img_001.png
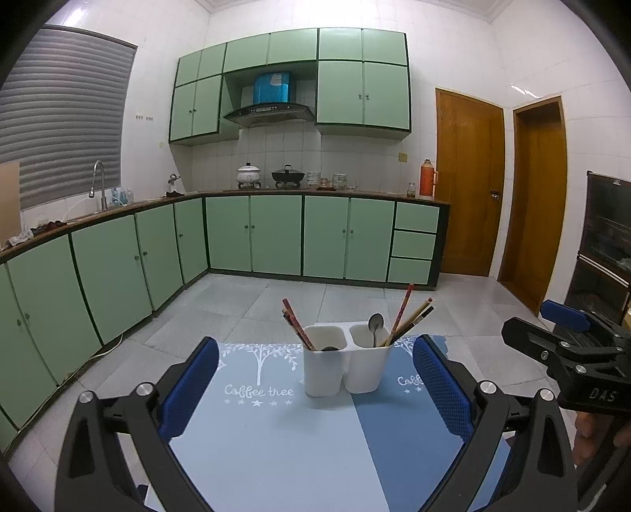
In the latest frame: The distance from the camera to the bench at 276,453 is 28 cm.
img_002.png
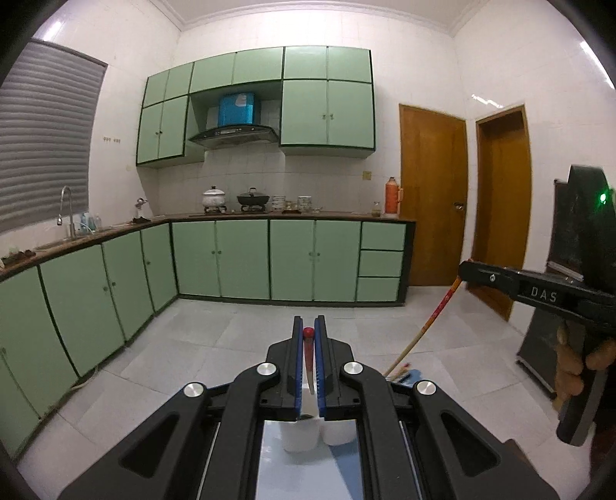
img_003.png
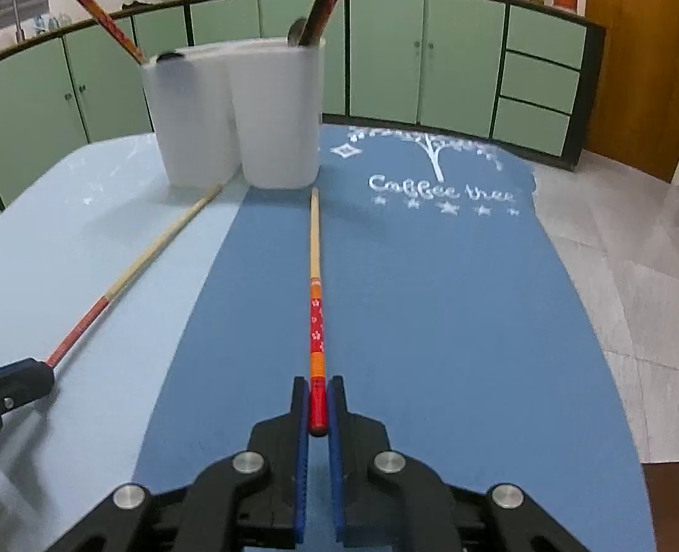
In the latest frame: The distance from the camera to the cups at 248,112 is 28 cm.
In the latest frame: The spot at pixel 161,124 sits 28 cm from the camera.
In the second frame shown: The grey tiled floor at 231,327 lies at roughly 167 cm from the camera.
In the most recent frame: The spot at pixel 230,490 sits 6 cm from the camera.
